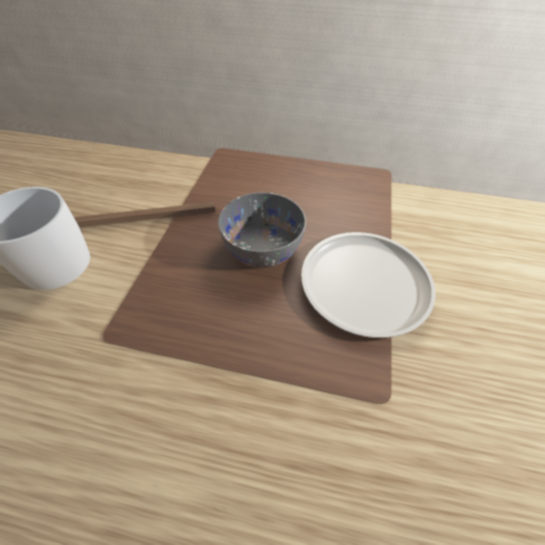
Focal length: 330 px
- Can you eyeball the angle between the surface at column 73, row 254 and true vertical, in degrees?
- 5°.
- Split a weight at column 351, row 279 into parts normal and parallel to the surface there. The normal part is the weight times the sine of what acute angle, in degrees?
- 90°.
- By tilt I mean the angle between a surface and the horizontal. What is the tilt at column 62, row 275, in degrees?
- 83°.
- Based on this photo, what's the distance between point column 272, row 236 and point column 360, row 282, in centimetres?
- 14.1 centimetres.
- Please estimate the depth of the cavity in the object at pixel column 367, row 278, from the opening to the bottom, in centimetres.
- 1.0 centimetres.
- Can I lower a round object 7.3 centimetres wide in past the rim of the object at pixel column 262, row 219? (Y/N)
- Y.
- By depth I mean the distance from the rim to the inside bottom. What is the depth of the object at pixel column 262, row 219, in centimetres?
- 4.6 centimetres.
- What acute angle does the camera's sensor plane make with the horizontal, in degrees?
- 39°.
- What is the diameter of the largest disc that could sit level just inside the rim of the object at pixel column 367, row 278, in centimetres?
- 15.7 centimetres.
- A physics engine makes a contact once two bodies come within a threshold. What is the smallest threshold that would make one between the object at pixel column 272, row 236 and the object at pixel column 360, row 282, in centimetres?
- 1.7 centimetres.
